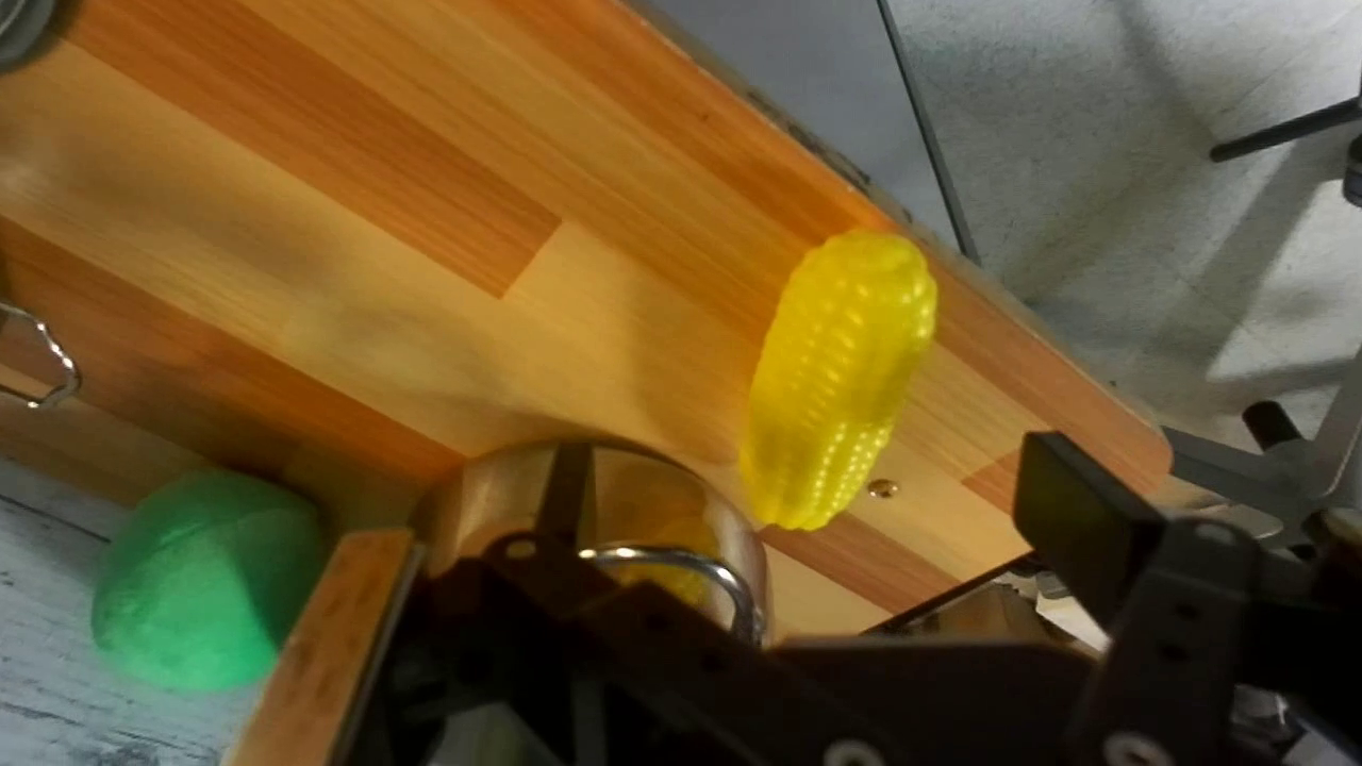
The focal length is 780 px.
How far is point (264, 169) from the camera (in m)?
0.176
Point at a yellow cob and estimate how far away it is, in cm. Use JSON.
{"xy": [853, 326], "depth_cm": 14.8}
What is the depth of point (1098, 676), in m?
0.078
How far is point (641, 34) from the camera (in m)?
0.148
